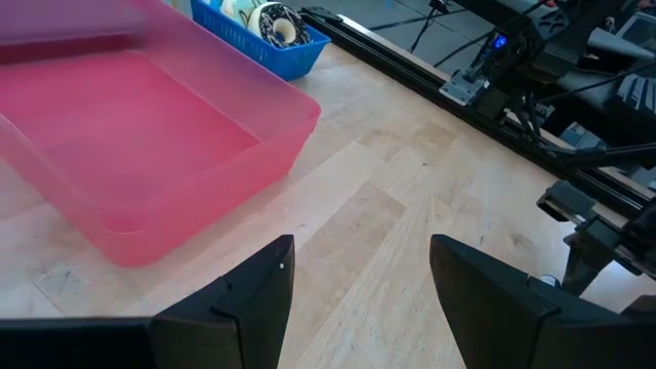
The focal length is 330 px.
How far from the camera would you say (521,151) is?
511 mm

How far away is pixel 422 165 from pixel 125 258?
1.038ft

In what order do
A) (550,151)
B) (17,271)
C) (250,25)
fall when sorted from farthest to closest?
(550,151)
(250,25)
(17,271)

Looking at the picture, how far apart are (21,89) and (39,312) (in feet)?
0.67

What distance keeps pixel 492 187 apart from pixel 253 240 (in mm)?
314

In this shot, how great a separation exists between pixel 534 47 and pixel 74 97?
536 millimetres

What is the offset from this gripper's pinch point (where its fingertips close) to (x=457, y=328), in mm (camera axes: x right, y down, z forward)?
(24, 18, -21)

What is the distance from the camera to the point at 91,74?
0.32 m

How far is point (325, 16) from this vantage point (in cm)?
62.2

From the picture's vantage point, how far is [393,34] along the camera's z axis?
356.2cm

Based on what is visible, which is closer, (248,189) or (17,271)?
(17,271)

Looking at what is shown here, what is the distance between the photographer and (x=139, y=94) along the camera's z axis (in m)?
0.32

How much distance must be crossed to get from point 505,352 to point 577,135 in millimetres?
859

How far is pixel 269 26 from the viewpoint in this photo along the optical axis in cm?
39.6

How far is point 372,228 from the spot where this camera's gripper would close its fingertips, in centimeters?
18.8

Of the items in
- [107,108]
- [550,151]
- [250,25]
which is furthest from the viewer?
[550,151]

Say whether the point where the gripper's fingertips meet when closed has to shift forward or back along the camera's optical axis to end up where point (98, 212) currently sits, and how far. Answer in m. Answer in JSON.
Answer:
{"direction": "forward", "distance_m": 0.044}

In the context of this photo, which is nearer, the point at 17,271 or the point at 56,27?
the point at 17,271

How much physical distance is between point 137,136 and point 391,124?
29.8 centimetres

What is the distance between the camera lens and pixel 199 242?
0.753ft

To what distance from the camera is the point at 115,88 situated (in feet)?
1.02

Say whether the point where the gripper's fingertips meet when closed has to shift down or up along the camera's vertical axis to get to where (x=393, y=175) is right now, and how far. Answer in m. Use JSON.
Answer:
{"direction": "up", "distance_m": 0.033}

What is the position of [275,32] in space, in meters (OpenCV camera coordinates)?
(-0.068, -0.193, 0.408)

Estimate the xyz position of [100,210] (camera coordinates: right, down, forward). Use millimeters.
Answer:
(-107, 10, 153)

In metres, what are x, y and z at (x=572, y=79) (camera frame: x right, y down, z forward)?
(0.538, -0.244, 0.732)

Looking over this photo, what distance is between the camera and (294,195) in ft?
0.96

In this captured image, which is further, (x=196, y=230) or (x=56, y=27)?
(x=56, y=27)
